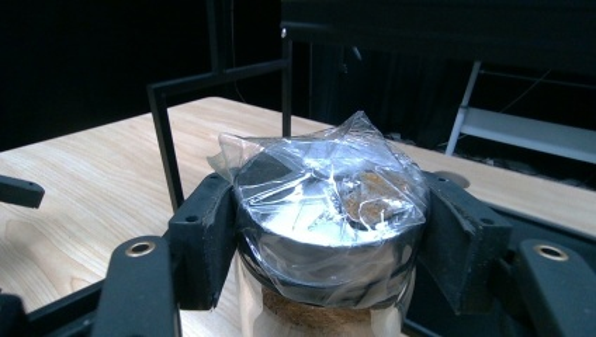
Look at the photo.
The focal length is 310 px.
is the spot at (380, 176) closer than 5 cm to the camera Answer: No
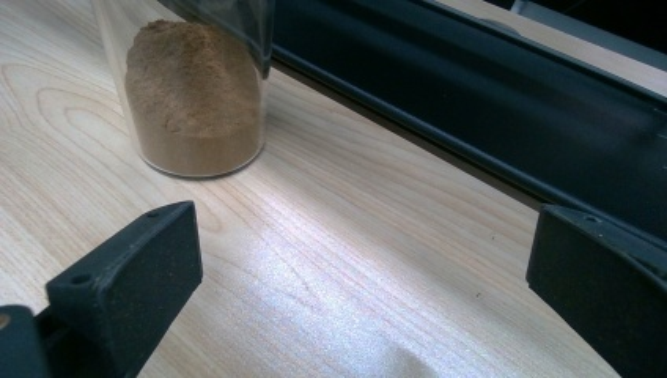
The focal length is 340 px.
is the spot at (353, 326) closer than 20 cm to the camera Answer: Yes
